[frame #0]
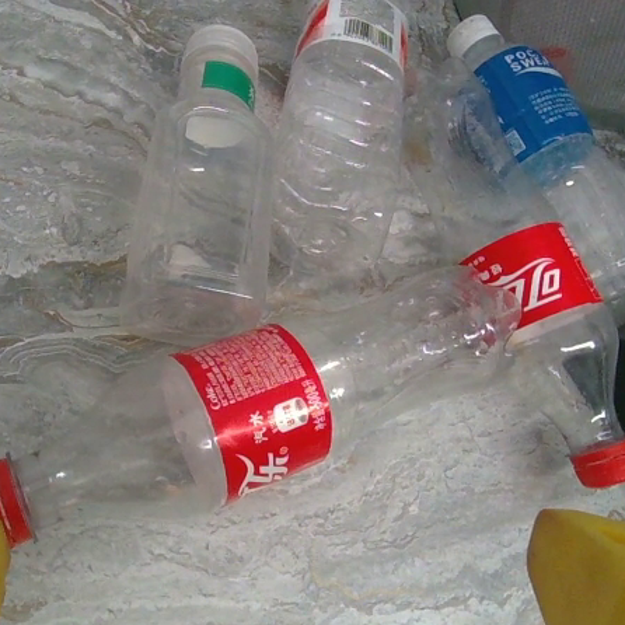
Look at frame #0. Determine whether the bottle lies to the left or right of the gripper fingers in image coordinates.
Left.
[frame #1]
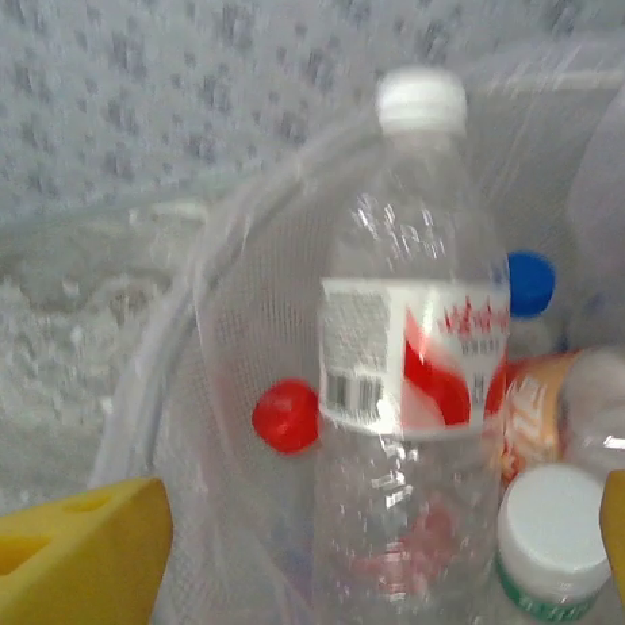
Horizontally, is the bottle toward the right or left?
Right.
